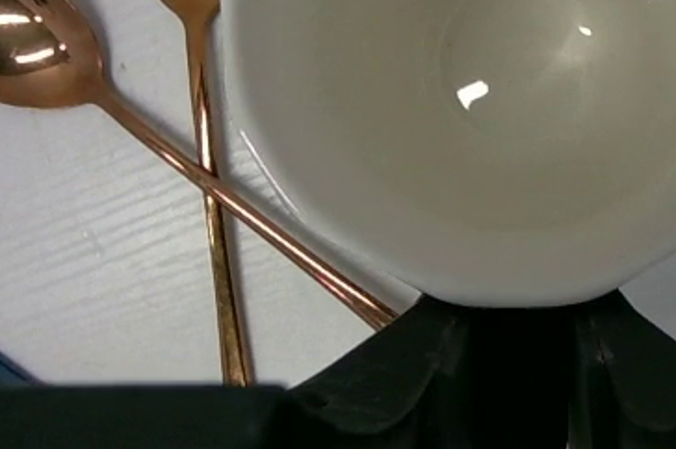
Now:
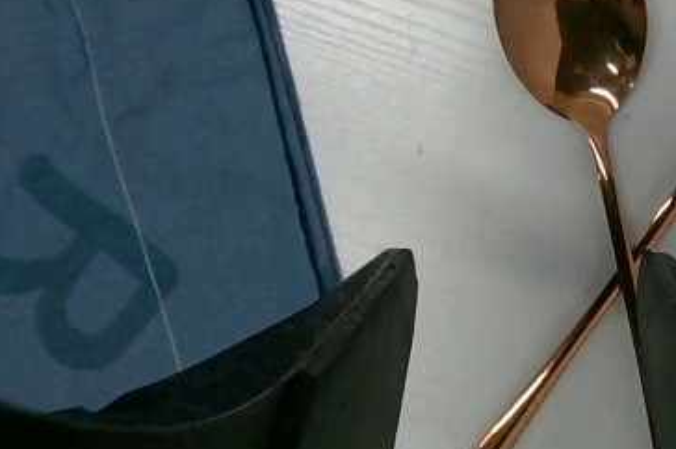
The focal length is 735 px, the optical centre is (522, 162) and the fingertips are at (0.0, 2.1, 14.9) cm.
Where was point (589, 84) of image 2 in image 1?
[13, 54]
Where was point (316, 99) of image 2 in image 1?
out of view
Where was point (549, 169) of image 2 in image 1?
[102, 154]
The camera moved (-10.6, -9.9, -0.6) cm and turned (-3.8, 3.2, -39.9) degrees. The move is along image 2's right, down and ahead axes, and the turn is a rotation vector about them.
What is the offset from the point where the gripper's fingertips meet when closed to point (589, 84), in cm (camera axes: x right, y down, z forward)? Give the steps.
Same point in image 1: (13, 54)
Lens distortion: small
Without the rotation = (13, 54) rotated by (3.8, -3.2, 39.9) degrees = (158, -335)
Shift in x = 158 - 589 = -431 px
Pixels from centre = 158 - 522 = -364 px
Depth = (focal length * move right - pixels from centre * move ahead) / shift = (735 * (-10.6) - (-364) * (-0.6)) / (-431) = (-7791 - 218.4) / (-431) = -8009.4 / (-431) = 18.6 cm
Right of the camera = (x - centre x) * depth / focal length = (589 - 522) * 18.6 / 735 = 1.7 cm
Down from the camera = (y - centre y) * depth / focal length = (84 - 162) * 18.6 / 735 = -2.0 cm
From the fingertips = (right, down, depth) - fingertips = (1.7, -2.0, 18.6) - (0.0, 2.1, 14.9) = (1.7, -4.1, 3.7) cm
If I closed now, would that point be between the fingertips? no
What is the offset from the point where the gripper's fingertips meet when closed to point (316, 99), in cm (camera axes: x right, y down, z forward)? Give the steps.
Same point in image 1: out of view, so can't triangulate
Depth ~ 20.3 cm
Right of the camera = (x - centre x) * depth / focal length = (316 - 522) * 20.3 / 735 = -5.7 cm
Down from the camera = (y - centre y) * depth / focal length = (99 - 162) * 20.3 / 735 = -1.7 cm
From the fingertips = (right, down, depth) - fingertips = (-5.7, -1.7, 20.3) - (0.0, 2.1, 14.9) = (-5.7, -3.8, 5.4) cm
If I closed now, would that point be between the fingertips? no
